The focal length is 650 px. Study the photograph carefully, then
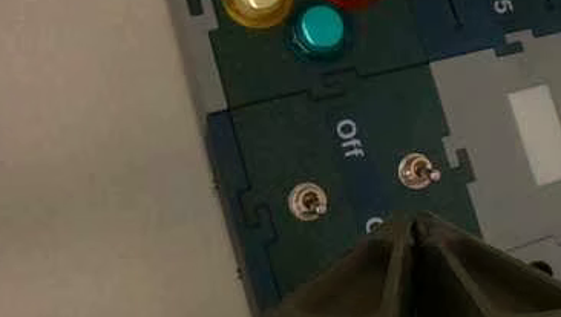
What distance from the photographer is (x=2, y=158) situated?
0.37 m

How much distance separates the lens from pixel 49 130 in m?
0.37

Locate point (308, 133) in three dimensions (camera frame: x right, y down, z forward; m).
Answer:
(0.014, -0.012, 0.302)

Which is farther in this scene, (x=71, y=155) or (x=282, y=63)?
(x=71, y=155)

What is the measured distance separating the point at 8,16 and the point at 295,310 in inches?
13.34

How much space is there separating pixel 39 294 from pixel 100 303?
0.03 metres

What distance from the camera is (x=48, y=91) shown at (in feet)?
1.23

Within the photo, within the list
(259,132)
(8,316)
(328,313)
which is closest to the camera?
(328,313)

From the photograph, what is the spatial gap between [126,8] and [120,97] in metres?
0.05

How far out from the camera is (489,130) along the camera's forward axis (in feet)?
1.03

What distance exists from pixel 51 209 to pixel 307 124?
0.500ft

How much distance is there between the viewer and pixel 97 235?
366 mm

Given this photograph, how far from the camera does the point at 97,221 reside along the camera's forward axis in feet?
1.21

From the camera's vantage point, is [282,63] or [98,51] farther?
[98,51]

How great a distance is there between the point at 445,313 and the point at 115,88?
11.85 inches

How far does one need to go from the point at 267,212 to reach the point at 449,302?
19.3 cm

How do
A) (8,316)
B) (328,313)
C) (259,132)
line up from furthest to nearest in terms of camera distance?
(8,316) > (259,132) > (328,313)

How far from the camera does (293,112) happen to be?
302 mm

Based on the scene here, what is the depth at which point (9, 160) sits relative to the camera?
36.6 cm

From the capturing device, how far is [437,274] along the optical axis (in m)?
0.11

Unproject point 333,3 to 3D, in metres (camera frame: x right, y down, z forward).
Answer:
(0.026, -0.075, 0.312)

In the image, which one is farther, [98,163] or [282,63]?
[98,163]

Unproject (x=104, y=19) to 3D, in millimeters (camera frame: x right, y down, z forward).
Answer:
(-98, -80, 383)
